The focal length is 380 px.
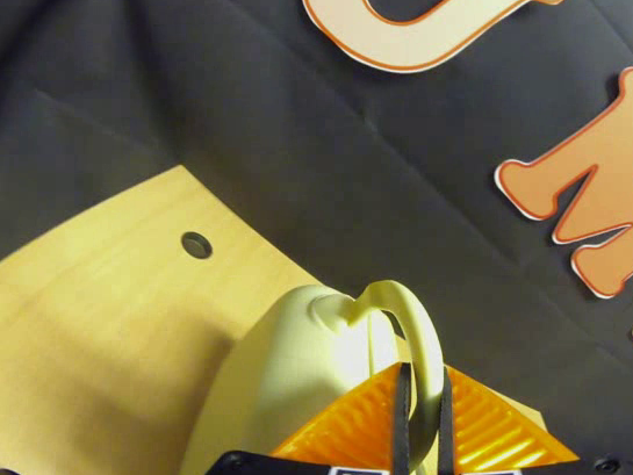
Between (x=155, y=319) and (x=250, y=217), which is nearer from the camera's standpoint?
(x=155, y=319)

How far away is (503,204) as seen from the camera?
0.549 m

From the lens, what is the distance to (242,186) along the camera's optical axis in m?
0.709

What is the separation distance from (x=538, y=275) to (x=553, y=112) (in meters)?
0.350

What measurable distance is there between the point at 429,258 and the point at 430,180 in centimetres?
17.5

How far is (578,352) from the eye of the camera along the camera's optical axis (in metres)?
0.670

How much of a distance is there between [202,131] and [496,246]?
598mm

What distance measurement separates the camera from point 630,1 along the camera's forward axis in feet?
0.949

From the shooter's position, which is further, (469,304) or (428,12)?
(469,304)

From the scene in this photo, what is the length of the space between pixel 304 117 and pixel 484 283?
0.477 meters

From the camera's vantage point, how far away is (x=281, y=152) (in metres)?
0.638

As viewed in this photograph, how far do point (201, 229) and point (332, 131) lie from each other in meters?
0.317

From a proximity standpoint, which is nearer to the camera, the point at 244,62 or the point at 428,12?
the point at 428,12

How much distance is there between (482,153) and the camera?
51.6 cm

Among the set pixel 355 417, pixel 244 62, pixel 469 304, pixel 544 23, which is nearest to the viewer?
pixel 355 417

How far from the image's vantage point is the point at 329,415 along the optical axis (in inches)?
4.17

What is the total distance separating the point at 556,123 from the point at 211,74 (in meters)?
0.592

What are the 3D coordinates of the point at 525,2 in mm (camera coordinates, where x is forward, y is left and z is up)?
(364, -269, 382)

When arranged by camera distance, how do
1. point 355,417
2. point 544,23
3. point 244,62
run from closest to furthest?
point 355,417 → point 544,23 → point 244,62

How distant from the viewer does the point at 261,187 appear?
694mm

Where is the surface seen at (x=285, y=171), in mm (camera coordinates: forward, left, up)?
(656, 59, 131)

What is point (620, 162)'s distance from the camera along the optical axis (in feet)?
1.413

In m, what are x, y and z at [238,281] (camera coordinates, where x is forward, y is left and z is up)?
(0.661, 0.143, -0.090)
